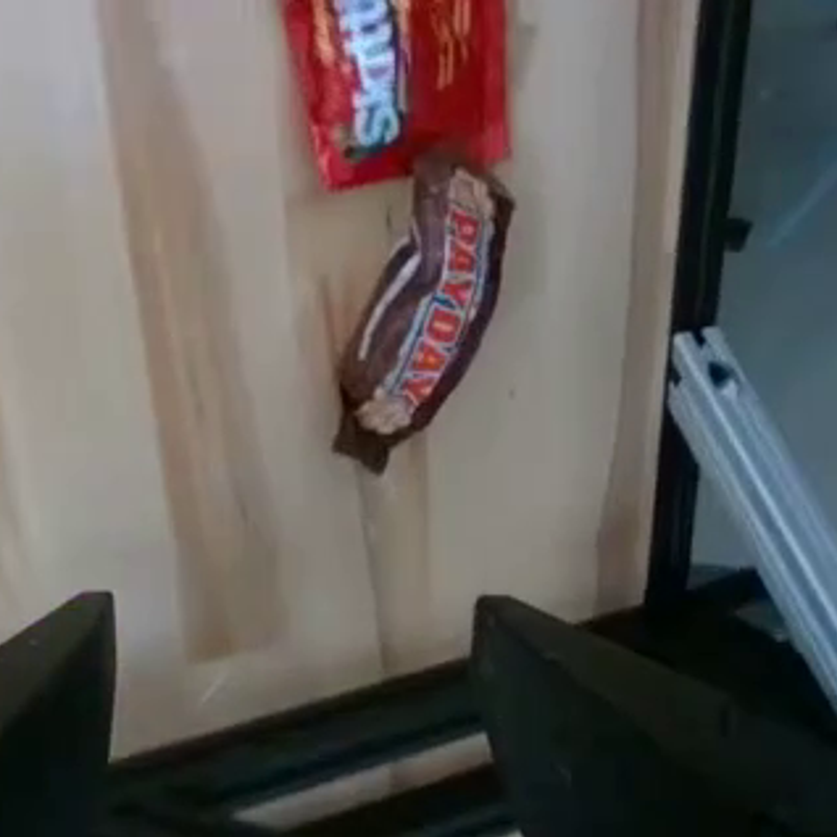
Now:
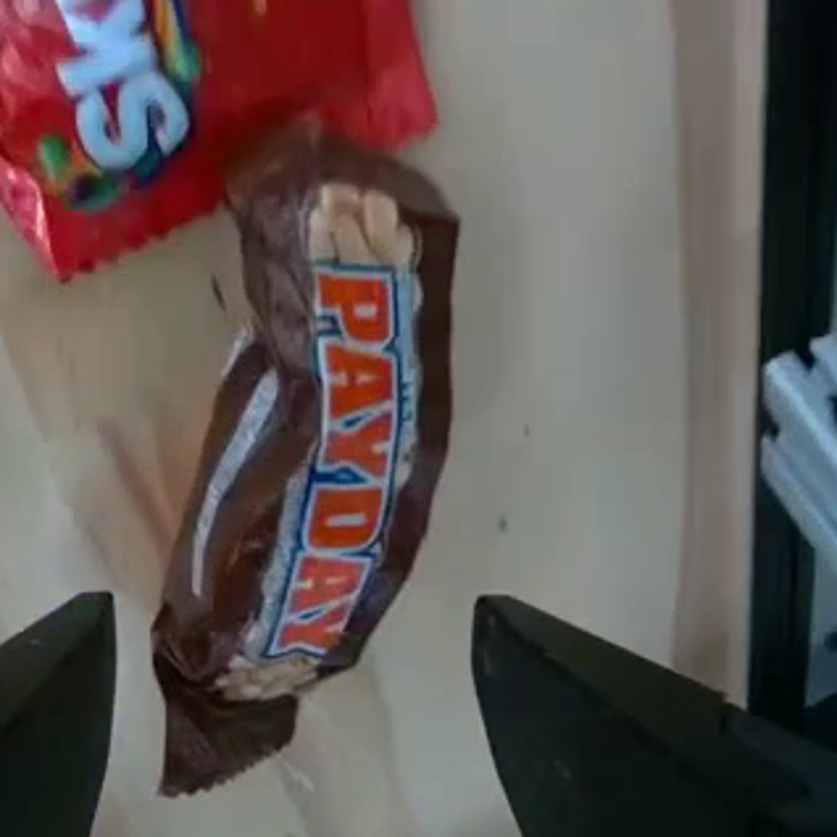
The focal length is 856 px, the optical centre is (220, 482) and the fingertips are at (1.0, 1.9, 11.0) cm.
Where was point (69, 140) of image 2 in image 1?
[349, 128]
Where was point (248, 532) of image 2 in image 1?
[398, 321]
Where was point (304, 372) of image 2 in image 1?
[435, 252]
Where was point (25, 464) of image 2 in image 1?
[279, 285]
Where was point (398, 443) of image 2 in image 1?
[473, 296]
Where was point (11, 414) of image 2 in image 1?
[281, 257]
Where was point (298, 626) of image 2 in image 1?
[410, 381]
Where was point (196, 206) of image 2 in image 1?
[393, 171]
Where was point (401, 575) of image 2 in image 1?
[463, 369]
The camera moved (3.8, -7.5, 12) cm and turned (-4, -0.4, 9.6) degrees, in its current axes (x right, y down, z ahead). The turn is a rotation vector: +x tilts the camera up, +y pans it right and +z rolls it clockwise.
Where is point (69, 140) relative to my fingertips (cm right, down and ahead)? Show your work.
In image 1: (349, 128)
Lens distortion: small
Corrected for the turn = (349, 128) rotated by (4, 0.4, -9.6) degrees = (291, 38)
Parallax in x = 291 − 69 = 222 px
Pixels from centre = 291 − 220 = 71 px
Depth = (focal length × move right − pixels from centre × move ahead) ÷ parallax = (856 × 3.8 − 71 × 12) ÷ 222 = (3252.8 − 852) ÷ 222 = 2400.8 ÷ 222 = 10.8 cm
Right of the camera = (x − centre x) × depth ÷ focal length = (69 − 220) × 10.8 ÷ 856 = -1.9 cm
Down from the camera = (y − centre y) × depth ÷ focal length = (140 − 482) × 10.8 ÷ 856 = -4.3 cm
From the fingertips = (right, down, depth) − fingertips = (-1.9, -4.3, 10.8) − (1.0, 1.9, 11.0) = (-2.9, -6.2, -0.2) cm
Between the fingers? no
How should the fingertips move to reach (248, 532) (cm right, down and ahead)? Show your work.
In image 1: (398, 321)
Lens distortion: small
Corrected for the turn = (398, 321) rotated by (4, 0.4, -9.6) degrees = (372, 230)
Parallax in y = 230 − 532 = -302 px
Pixels from centre = 230 − 482 = -252 px
Depth = (focal length × move down − pixels from centre × move ahead) ÷ parallax = (856 × (-7.5) − (-252) × 12) ÷ (-302) = (-6420 − (-3024)) ÷ (-302) = -3396 ÷ (-302) = 11.2 cm
Right of the camera = (x − centre x) × depth ÷ focal length = (248 − 220) × 11.2 ÷ 856 = 0.4 cm
Down from the camera = (y − centre y) × depth ÷ focal length = (532 − 482) × 11.2 ÷ 856 = 0.7 cm
From the fingertips = (right, down, depth) − fingertips = (0.4, 0.7, 11.2) − (1.0, 1.9, 11.0) = (-0.6, -1.2, 0.2) cm
Between the fingers? maybe
